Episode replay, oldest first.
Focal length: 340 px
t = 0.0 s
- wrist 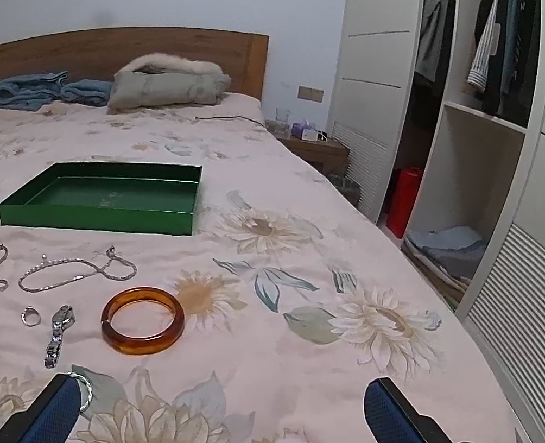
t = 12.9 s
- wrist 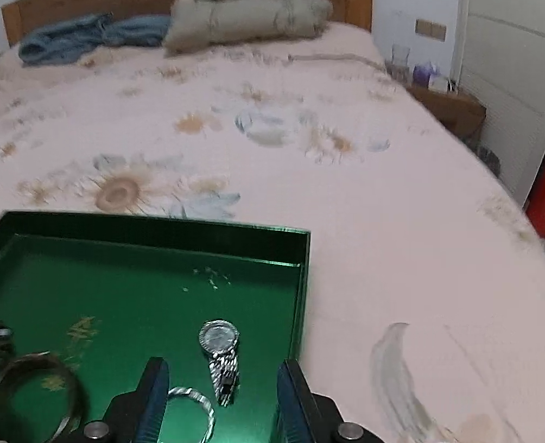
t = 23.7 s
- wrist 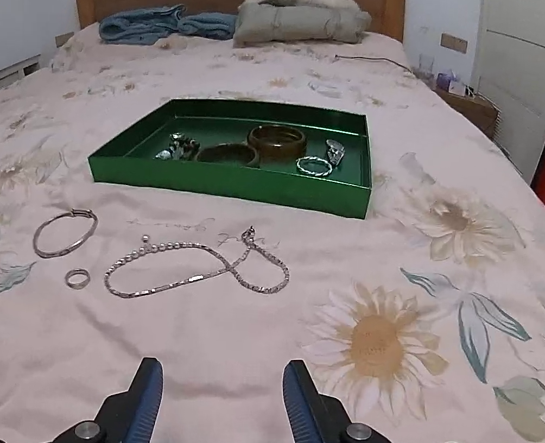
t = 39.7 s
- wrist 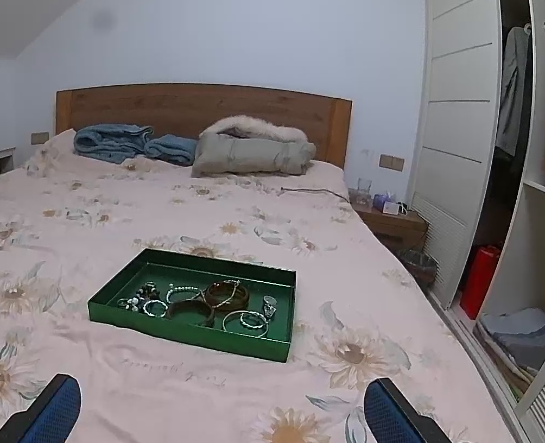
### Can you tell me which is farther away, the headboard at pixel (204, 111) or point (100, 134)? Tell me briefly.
The headboard at pixel (204, 111).

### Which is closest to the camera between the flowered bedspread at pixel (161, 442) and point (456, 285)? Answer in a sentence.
That would be the flowered bedspread at pixel (161, 442).

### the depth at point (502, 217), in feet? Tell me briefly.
Around 4.4 feet.

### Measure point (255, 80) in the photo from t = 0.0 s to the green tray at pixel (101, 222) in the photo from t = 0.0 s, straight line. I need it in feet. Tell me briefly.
Around 5.6 feet, point to point.

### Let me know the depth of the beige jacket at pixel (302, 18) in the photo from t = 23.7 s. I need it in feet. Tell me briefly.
About 3.8 feet from the camera.

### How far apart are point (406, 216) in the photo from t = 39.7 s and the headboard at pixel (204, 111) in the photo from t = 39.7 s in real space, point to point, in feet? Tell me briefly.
Roughly 4.2 feet in a straight line.

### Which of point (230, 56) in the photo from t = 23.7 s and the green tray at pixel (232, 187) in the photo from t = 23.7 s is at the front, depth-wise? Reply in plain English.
Closer: the green tray at pixel (232, 187) in the photo from t = 23.7 s

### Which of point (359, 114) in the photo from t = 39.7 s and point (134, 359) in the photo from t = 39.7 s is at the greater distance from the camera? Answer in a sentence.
Point (359, 114) in the photo from t = 39.7 s is farther.

